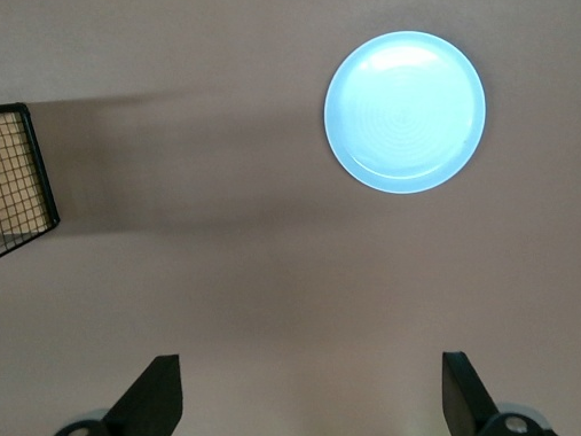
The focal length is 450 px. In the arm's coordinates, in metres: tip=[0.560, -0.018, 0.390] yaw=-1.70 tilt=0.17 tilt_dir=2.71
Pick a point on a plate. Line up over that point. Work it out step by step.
Plate: at (405, 100)
Where the gripper would land: (344, 161)
Gap right in the image ≈ 0.072 m
Gap up in the image ≈ 0.069 m
Image right, in the arm's axes = (cos(yaw), sin(yaw)) = (cos(-1.70), sin(-1.70)) = (-0.129, -0.992)
Image up, in the arm's axes = (-sin(yaw), cos(yaw)) = (0.992, -0.129)
Move = gap right * image right + gap up * image up = 0.072 * (-0.129, -0.992) + 0.069 * (0.992, -0.129) = (0.059, -0.080) m
Target = tip + move = (0.560, -0.018) + (0.059, -0.080) = (0.619, -0.098) m
Length of the move = sqrt(0.059^2 + (-0.080)^2) = 0.099 m
Lined up to begin with (within 0.02 m)? 0.099 >= 0.02, so no
